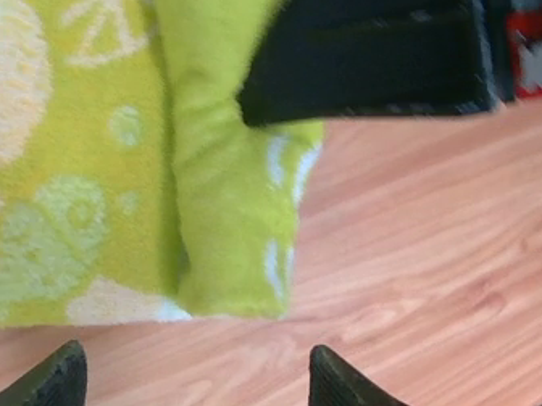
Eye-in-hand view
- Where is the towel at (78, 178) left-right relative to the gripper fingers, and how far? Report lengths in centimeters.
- Left by 3.7 centimeters
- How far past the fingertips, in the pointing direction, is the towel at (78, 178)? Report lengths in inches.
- 2.7 inches
